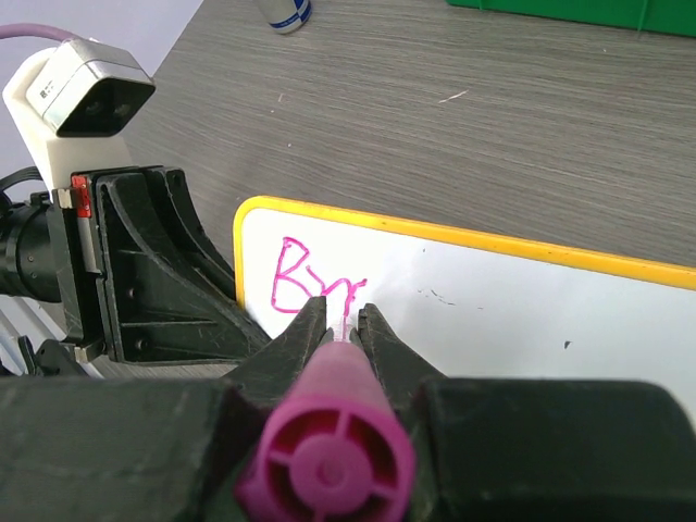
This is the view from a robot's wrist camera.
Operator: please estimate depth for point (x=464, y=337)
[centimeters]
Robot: Approximately 16.4 centimeters.
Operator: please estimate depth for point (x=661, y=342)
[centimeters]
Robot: Approximately 13.1 centimeters.
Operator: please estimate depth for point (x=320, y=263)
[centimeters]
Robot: Approximately 19.5 centimeters.
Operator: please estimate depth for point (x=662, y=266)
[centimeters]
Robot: Approximately 12.6 centimeters.
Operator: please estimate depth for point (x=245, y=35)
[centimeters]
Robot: Approximately 50.5 centimeters.
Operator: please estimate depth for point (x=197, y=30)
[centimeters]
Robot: Approximately 55.3 centimeters.
